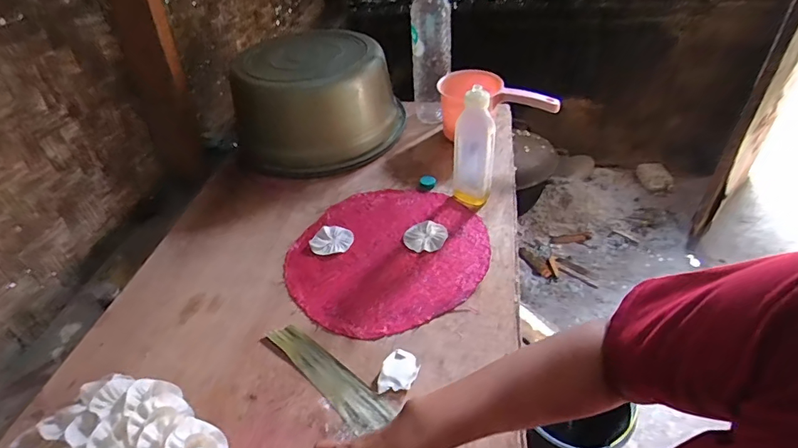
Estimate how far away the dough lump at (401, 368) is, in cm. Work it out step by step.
Opposite edges: (397, 348), (397, 392)
True span ≈ 5.8 cm
Span in pixels = 392 − 348 = 44 px
Focal length ≈ 460 px
Depth = focal length × true span ÷ span in pixels = 460 × 5.8 ÷ 44 = 60.6 cm
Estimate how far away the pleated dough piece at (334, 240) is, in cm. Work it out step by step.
Opposite edges: (309, 240), (354, 240)
True span ≈ 8.1 cm
Span in pixels = 354 − 309 = 45 px
Depth = focal length × true span ÷ span in pixels = 460 × 8.1 ÷ 45 = 82.8 cm
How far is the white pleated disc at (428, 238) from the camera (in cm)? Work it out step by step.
Opposite edges: (402, 236), (448, 236)
True span ≈ 8.1 cm
Span in pixels = 448 − 402 = 46 px
Depth = focal length × true span ÷ span in pixels = 460 × 8.1 ÷ 46 = 81.0 cm
